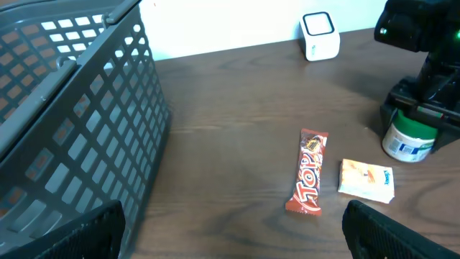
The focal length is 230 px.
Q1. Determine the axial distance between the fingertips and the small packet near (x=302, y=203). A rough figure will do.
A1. 20 cm forward.

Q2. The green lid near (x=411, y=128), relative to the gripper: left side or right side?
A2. My answer: right.

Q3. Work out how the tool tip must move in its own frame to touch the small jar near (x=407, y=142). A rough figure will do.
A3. You'd move 28 cm right, 11 cm down and 25 cm forward.

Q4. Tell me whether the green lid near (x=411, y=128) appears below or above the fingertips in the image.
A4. In the image, the green lid near (x=411, y=128) is above the fingertips.

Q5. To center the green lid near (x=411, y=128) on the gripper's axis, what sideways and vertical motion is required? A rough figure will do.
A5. Shift 27 cm right and 8 cm down.

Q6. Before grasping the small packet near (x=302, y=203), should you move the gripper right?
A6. Yes.

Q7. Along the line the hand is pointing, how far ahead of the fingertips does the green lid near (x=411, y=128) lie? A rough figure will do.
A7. Approximately 24 cm.

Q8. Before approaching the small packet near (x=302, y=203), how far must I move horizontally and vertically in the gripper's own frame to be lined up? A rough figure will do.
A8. It's 11 cm right and 19 cm down.

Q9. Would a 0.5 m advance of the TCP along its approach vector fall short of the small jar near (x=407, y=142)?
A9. No.

